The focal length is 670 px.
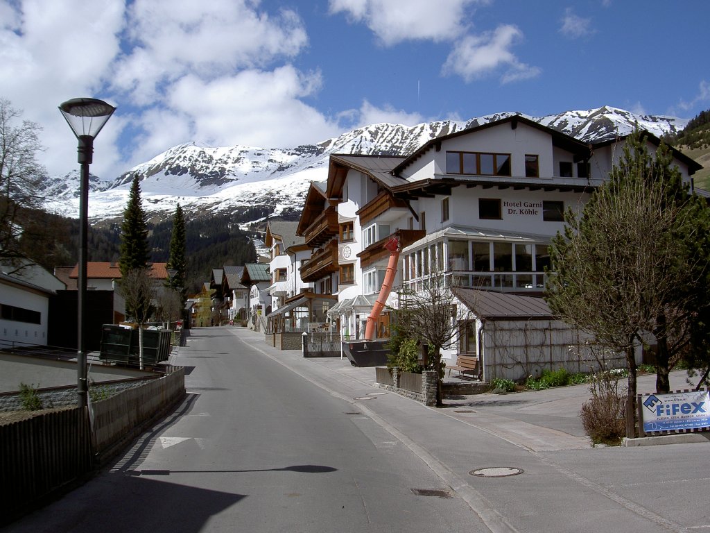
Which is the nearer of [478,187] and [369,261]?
[478,187]

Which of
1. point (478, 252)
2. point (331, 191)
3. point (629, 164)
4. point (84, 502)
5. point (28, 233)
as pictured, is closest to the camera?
point (84, 502)

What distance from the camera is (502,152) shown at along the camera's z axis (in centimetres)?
3556

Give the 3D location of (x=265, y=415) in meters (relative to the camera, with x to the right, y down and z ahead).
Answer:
(-2.38, 3.98, 17.92)

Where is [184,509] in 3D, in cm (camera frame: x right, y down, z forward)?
(-207, 294, 809)

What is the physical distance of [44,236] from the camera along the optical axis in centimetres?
3884

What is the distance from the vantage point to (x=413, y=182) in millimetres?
34562

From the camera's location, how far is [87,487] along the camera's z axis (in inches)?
360

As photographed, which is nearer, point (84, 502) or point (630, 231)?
point (84, 502)

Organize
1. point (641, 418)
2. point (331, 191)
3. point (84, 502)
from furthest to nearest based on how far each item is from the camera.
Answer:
point (331, 191), point (641, 418), point (84, 502)

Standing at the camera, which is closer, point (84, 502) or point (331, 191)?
point (84, 502)

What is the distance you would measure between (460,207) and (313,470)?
961 inches

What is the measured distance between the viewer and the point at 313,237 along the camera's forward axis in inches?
2351

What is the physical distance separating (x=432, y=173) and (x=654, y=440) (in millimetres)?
24219

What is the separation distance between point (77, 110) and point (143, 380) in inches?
852

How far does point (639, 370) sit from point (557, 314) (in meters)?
11.6

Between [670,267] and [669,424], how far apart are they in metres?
3.05

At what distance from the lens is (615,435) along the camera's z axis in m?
12.4

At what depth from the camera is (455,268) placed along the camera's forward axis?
30938 mm

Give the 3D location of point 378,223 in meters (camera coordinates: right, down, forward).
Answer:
(1.48, -2.77, 42.81)

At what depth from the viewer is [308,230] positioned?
210 feet

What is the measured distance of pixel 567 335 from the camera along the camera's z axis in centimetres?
2562

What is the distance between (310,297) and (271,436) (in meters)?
46.3
